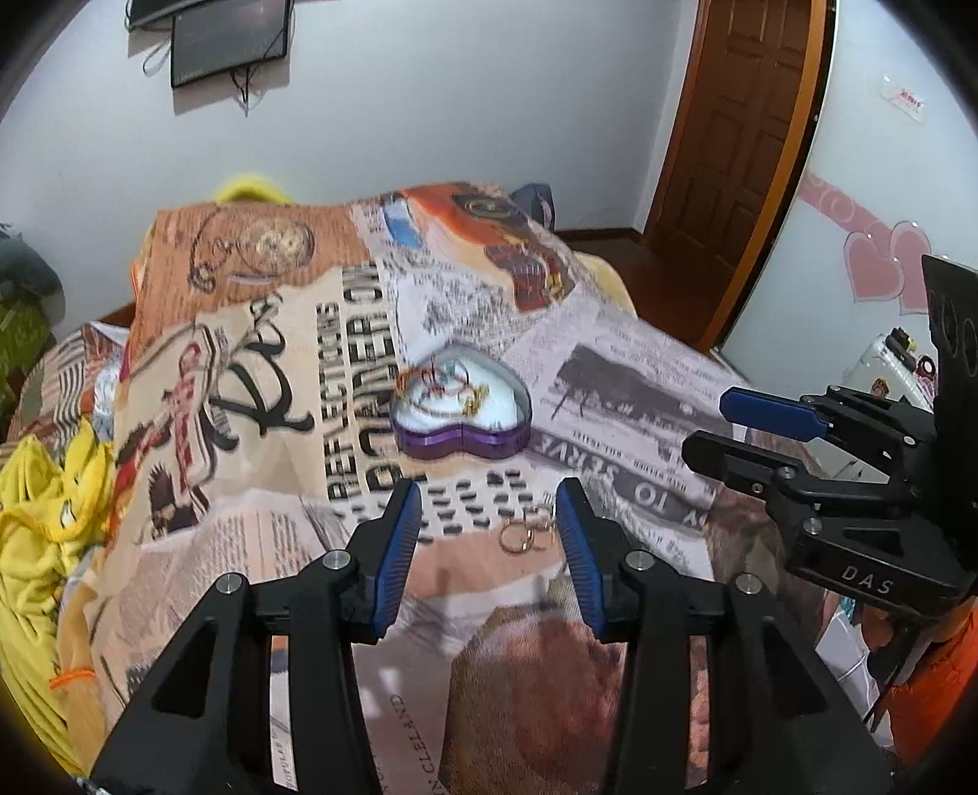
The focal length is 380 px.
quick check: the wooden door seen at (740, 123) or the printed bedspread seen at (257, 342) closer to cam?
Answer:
printed bedspread
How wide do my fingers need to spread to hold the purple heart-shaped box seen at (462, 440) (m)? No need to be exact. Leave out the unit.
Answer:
0.10
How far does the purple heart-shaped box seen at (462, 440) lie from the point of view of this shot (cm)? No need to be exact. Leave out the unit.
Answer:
26
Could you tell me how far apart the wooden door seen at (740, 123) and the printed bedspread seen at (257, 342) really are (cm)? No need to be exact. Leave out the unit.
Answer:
210
